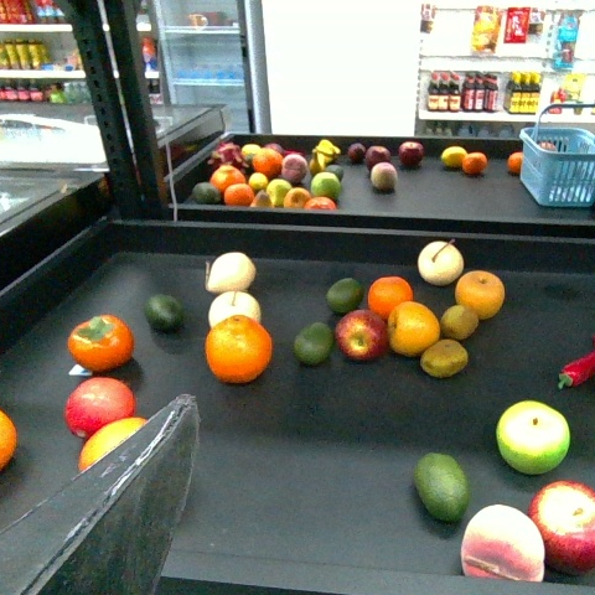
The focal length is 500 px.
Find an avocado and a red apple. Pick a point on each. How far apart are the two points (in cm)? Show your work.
Avocado: pixel (441, 485), depth ≈ 52.7 cm
Red apple: pixel (573, 524), depth ≈ 46.7 cm
Gap in the image plane ≈ 11.6 cm
Depth gap = 52.7 − 46.7 = 6.0 cm
Total distance = √(gap in the image plane² + depth gap²) = √(11.6² + 6.0²) = 13.1 cm
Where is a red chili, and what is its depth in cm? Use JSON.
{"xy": [589, 362], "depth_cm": 74.1}
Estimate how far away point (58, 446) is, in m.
0.616
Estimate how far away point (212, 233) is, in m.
1.069
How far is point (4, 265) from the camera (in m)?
0.815
